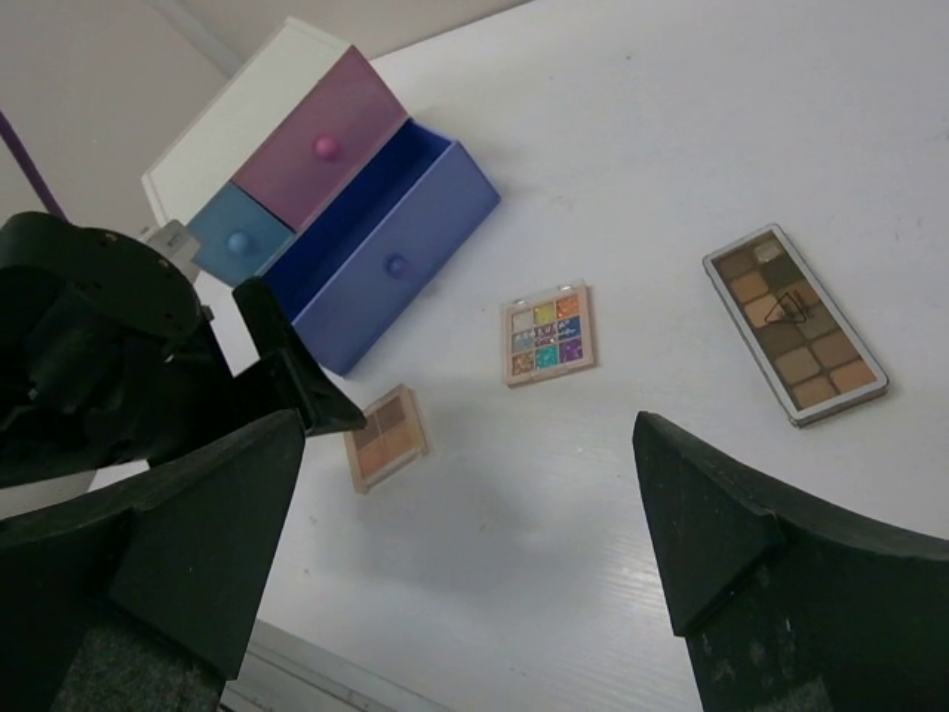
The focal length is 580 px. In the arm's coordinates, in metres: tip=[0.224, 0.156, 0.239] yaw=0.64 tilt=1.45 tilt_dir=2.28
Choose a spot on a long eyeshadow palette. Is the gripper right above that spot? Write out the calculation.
Long eyeshadow palette: at (822, 371)
Spot straight below the gripper: (698, 577)
Offset right in the picture ~ 0.088 m
Offset up in the picture ~ 0.099 m
Picture right, in the arm's axes = (cos(yaw), sin(yaw)) = (cos(0.64), sin(0.64)) = (0.802, 0.597)
Picture up, in the arm's axes = (-sin(yaw), cos(yaw)) = (-0.597, 0.802)
Move = offset right * picture right + offset up * picture up = 0.088 * (0.802, 0.597) + 0.099 * (-0.597, 0.802) = (0.011, 0.132) m
Target = tip + move = (0.224, 0.156) + (0.011, 0.132) = (0.235, 0.288) m
Distance to move = sqrt(0.011**2 + 0.132**2) = 0.132 m
Lined up (within 0.02 m)? 0.132 >= 0.02, so no
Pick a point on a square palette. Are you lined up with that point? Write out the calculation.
Square palette: at (549, 330)
Spot straight below the gripper: (698, 577)
Offset right in the picture ~ -0.075 m
Offset up in the picture ~ 0.183 m
Picture right, in the arm's axes = (cos(yaw), sin(yaw)) = (cos(0.64), sin(0.64)) = (0.802, 0.597)
Picture up, in the arm's axes = (-sin(yaw), cos(yaw)) = (-0.597, 0.802)
Move = offset right * picture right + offset up * picture up = -0.075 * (0.802, 0.597) + 0.183 * (-0.597, 0.802) = (-0.169, 0.102) m
Target = tip + move = (0.224, 0.156) + (-0.169, 0.102) = (0.055, 0.258) m
Distance to move = sqrt((-0.169)**2 + 0.102**2) = 0.197 m
Lined up (within 0.02 m)? 0.197 >= 0.02, so no
